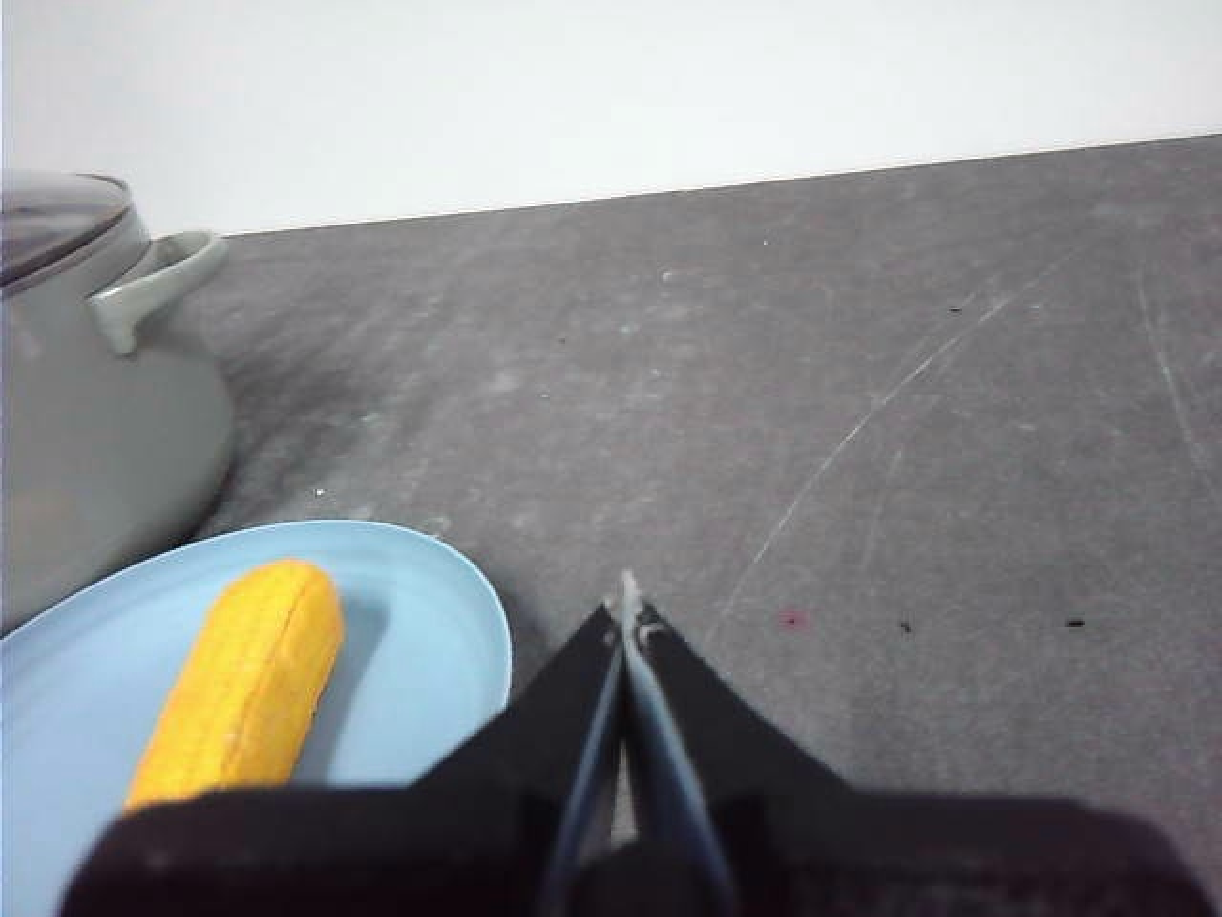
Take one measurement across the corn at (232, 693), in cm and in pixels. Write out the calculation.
Real size ≈ 4.1 cm
Edges: (181, 671), (307, 726)
Apparent size = sqrt((307 - 181)^2 + (726 - 671)^2) = 137 px
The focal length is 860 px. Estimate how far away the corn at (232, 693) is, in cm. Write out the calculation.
Depth = focal length * real size / apparent size = 860 * 4.1 / 137 = 25.7 cm
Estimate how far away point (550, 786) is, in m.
0.078
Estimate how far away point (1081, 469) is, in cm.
34.2
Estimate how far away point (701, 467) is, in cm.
38.4
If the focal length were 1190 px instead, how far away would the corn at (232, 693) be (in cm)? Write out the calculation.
Depth = focal length * real size / apparent size = 1190 * 4.1 / 137 = 35.6 cm
